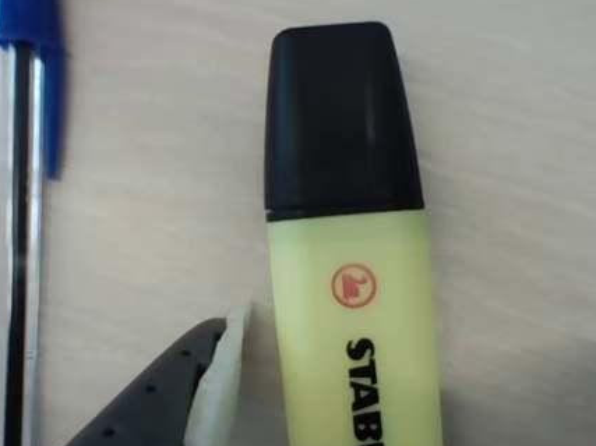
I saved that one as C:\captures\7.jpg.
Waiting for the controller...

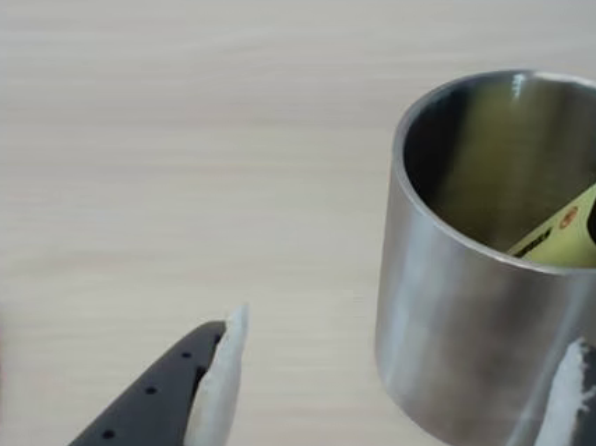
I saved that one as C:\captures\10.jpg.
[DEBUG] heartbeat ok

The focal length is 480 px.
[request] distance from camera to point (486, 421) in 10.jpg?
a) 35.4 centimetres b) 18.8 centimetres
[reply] b)
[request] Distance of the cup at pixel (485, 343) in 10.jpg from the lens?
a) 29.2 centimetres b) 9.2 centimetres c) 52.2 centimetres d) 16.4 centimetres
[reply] d)
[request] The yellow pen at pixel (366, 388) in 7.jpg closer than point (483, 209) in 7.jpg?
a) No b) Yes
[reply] b)
